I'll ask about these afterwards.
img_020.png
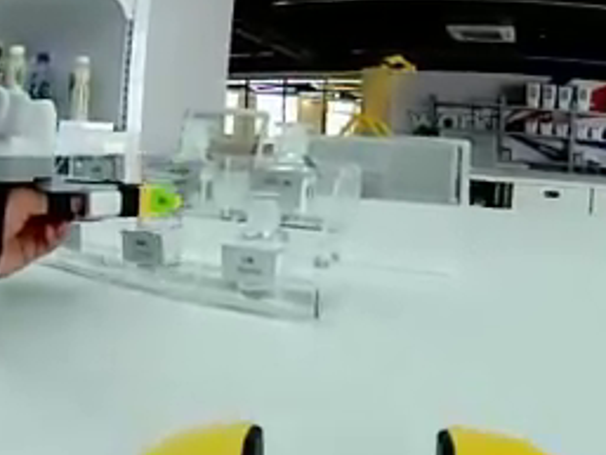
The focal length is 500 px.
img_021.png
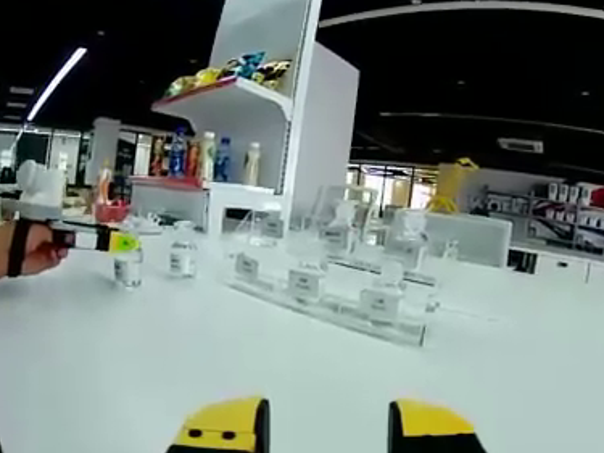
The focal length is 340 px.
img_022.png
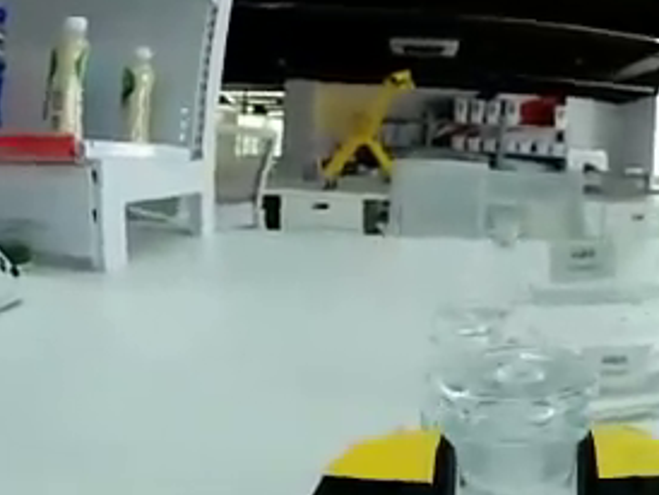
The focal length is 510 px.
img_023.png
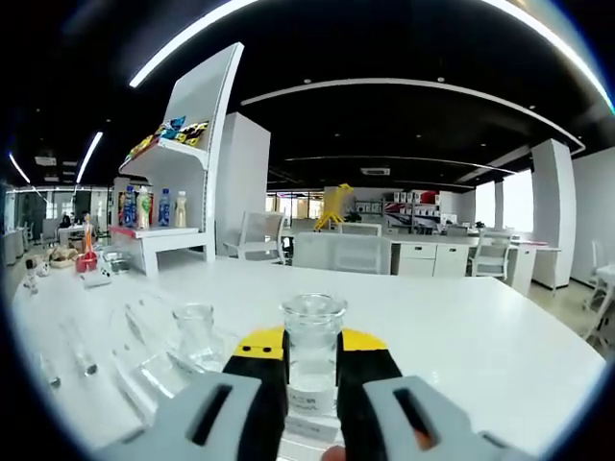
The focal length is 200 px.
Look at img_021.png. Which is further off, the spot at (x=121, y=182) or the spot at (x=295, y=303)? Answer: spot at (x=121, y=182)
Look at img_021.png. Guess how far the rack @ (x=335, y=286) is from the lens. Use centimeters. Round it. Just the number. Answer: 45
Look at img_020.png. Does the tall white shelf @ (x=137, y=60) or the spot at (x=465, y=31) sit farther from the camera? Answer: spot at (x=465, y=31)
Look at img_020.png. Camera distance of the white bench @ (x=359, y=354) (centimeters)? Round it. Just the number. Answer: 33
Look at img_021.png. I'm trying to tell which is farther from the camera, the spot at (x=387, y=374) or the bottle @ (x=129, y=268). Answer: bottle @ (x=129, y=268)
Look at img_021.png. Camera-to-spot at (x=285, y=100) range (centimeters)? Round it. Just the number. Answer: 128
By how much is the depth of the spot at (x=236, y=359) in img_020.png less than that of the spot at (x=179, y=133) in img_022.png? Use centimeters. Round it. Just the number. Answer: 62
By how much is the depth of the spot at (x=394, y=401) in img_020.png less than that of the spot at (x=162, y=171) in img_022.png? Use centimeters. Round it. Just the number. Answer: 54
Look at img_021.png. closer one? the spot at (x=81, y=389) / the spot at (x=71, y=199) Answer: spot at (x=81, y=389)
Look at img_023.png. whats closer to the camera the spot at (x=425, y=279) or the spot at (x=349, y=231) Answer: spot at (x=425, y=279)
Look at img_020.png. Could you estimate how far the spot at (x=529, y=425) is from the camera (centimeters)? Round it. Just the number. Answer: 23
